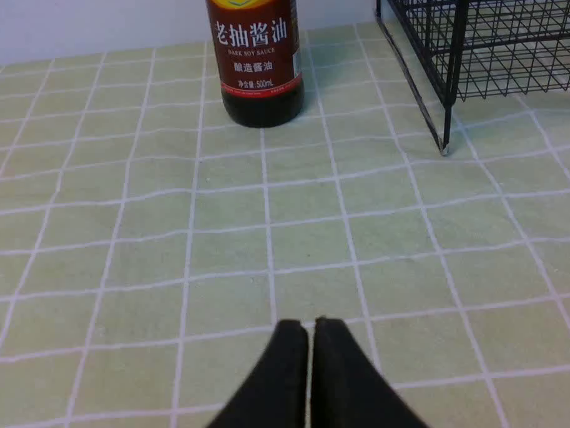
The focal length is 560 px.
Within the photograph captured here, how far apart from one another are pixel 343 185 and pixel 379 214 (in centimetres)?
3.4

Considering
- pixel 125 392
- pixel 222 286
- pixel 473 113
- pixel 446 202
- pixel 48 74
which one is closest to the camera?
pixel 125 392

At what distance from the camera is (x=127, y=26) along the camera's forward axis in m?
0.514

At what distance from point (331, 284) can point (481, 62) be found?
0.253m

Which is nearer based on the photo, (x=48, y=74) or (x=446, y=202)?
(x=446, y=202)

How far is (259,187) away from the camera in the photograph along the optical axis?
1.184 feet

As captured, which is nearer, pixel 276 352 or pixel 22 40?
pixel 276 352

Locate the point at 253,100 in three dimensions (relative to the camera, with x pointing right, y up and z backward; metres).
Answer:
(-0.022, 0.080, -0.398)

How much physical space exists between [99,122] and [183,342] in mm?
227

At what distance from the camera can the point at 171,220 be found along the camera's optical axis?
13.51 inches

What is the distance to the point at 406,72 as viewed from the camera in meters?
0.450

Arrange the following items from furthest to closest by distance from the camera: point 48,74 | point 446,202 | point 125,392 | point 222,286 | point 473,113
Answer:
point 48,74
point 473,113
point 446,202
point 222,286
point 125,392

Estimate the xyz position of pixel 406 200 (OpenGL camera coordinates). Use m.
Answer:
(0.073, 0.008, -0.339)

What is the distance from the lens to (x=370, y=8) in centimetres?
52.1

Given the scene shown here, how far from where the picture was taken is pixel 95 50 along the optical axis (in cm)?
52.7

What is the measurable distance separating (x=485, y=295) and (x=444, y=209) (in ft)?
0.215

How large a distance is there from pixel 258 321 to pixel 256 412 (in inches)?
8.00

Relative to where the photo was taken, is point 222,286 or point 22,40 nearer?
point 222,286

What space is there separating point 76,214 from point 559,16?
0.406 meters

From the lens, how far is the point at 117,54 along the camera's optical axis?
0.521 metres

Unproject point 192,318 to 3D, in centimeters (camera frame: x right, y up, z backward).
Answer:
(-4.7, -5.3, -28.5)

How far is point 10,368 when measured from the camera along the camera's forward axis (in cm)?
27.1

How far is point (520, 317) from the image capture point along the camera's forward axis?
0.271m
